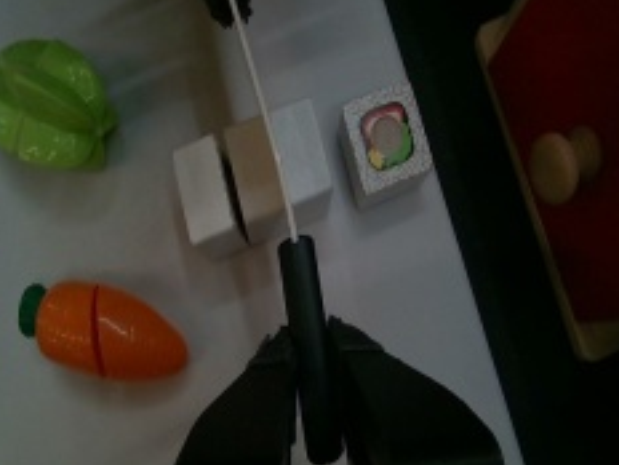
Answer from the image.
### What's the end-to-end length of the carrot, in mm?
107 mm

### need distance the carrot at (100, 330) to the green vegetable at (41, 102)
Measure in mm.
111 mm

